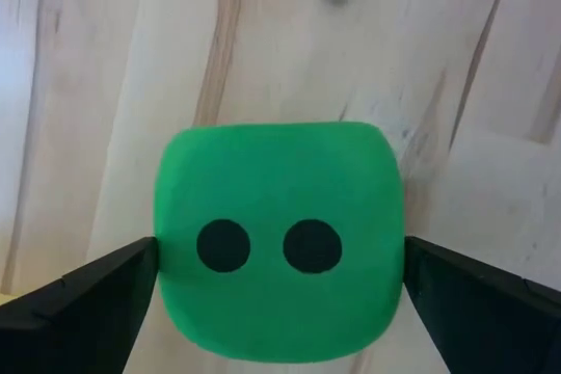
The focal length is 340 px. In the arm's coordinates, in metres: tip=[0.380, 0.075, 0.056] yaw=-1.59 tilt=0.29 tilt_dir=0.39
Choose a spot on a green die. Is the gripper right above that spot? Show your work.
Green die: pixel (279, 241)
Where the gripper would land: (280, 248)
Gap right in the picture ≈ 0.000 m
Gap up in the picture ≈ 0.004 m
Picture right, in the arm's axes = (cos(yaw), sin(yaw)) = (cos(-1.59), sin(-1.59)) = (-0.019, -1.000)
Picture up, in the arm's axes = (-sin(yaw), cos(yaw)) = (1.000, -0.019)
Move = gap right × picture right + gap up × picture up = 0.000 × (-0.019, -1.000) + 0.004 × (1.000, -0.019) = (0.004, 0.000) m
Target = tip + move = (0.380, 0.075) + (0.004, 0.000) = (0.384, 0.075) m
Length of the move = √(0.004² + 0.000²) = 0.004 m
Lined up (within 0.02 m)? 0.004 < 0.02, so yes
